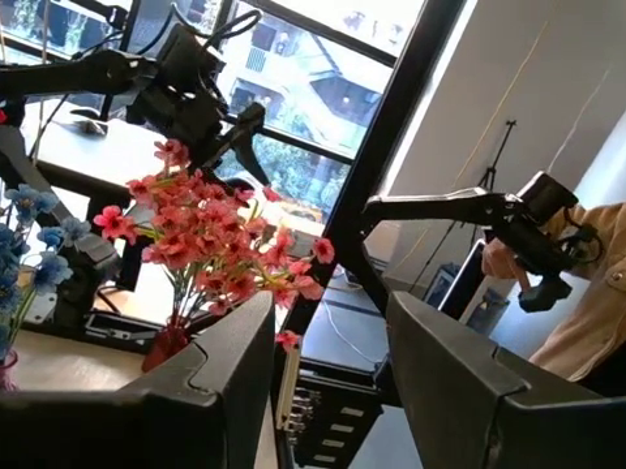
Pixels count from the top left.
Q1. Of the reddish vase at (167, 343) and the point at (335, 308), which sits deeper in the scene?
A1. point at (335, 308)

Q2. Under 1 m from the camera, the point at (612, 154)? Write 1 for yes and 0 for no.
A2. 0

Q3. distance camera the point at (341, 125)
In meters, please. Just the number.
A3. 3.13

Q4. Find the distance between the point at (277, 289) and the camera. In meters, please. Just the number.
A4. 0.47

